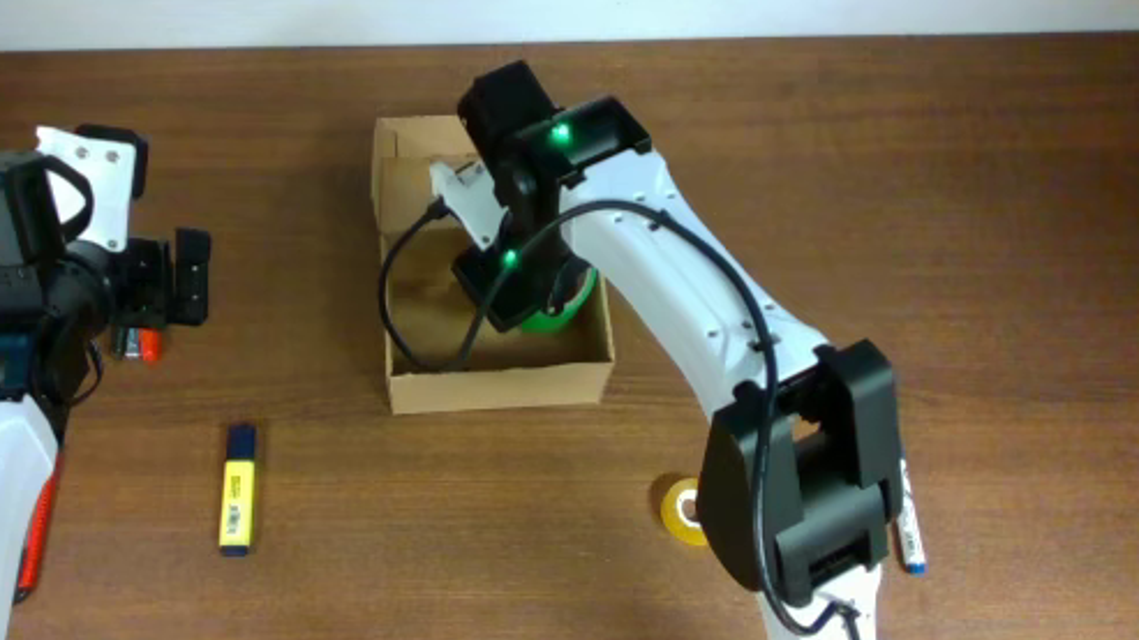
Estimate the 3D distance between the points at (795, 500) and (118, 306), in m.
0.44
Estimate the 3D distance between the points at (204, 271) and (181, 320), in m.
0.04
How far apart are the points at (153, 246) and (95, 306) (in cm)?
6.2
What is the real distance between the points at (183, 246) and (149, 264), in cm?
3.1
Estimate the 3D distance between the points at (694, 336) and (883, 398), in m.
0.10
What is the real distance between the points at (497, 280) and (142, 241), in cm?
26.2
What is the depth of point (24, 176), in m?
0.58
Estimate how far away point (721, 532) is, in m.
0.58
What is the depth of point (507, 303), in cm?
79.6
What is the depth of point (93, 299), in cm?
65.3
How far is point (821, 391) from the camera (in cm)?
55.7
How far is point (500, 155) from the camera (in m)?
0.73
